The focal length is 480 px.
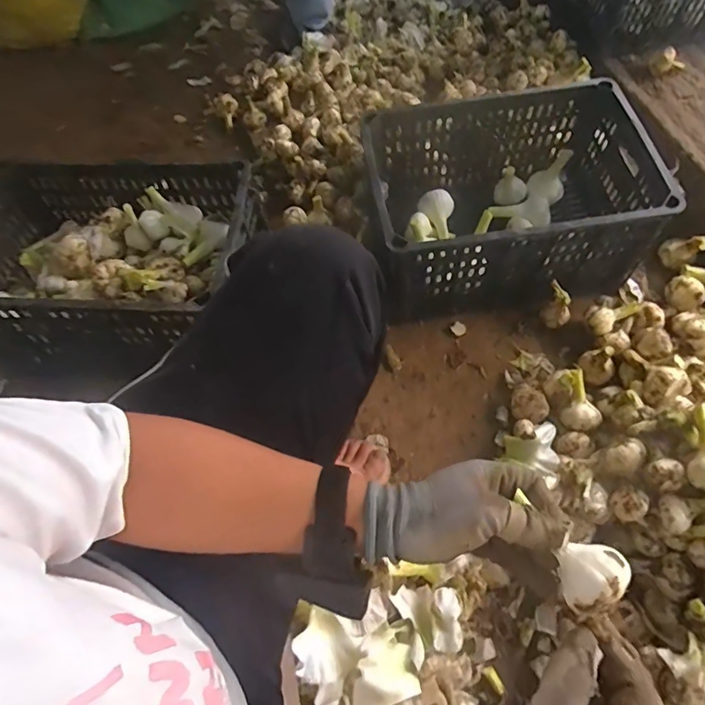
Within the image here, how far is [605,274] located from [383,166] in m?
0.47

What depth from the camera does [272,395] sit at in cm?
43.8

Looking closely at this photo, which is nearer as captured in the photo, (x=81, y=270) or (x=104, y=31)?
(x=81, y=270)

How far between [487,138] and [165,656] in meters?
0.92

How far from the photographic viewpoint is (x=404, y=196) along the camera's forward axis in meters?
1.00

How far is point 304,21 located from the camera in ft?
4.59

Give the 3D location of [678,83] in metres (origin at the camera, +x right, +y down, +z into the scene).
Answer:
(0.717, -0.592, 0.978)

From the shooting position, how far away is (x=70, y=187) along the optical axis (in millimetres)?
863

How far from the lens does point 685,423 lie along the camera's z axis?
2.004ft

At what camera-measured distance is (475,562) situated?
68.4 cm

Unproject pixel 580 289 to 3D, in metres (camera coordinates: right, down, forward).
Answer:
(0.424, -0.117, 0.856)

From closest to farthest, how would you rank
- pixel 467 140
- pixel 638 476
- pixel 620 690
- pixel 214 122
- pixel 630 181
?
pixel 620 690
pixel 638 476
pixel 630 181
pixel 467 140
pixel 214 122

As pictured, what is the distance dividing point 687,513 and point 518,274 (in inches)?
16.56

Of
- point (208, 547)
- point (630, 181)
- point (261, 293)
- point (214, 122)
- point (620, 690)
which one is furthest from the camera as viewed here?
point (214, 122)

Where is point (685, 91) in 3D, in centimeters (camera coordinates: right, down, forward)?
(72.4, -56.7, 96.7)

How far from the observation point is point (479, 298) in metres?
0.86

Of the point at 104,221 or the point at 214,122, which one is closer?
the point at 104,221

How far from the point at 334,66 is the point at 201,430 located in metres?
1.22

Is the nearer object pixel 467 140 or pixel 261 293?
pixel 261 293

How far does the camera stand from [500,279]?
80.8 centimetres

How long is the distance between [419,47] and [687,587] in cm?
131.4

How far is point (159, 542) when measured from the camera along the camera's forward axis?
36.6 centimetres

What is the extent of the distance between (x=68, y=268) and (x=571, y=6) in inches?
48.60
